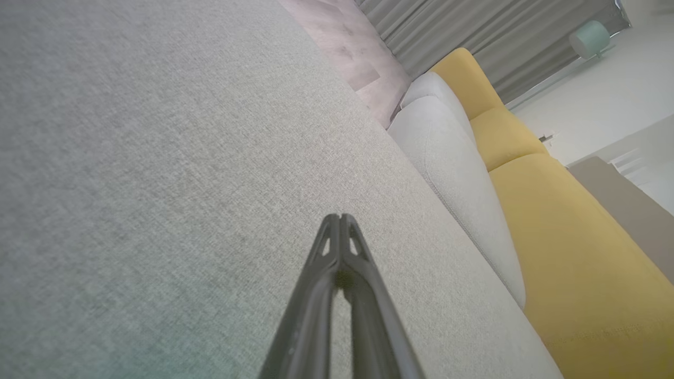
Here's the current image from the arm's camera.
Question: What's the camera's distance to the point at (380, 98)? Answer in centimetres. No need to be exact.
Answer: ~187 cm

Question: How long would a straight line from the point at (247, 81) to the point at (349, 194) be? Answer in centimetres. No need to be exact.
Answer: ~12 cm

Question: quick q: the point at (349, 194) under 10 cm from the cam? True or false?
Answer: false

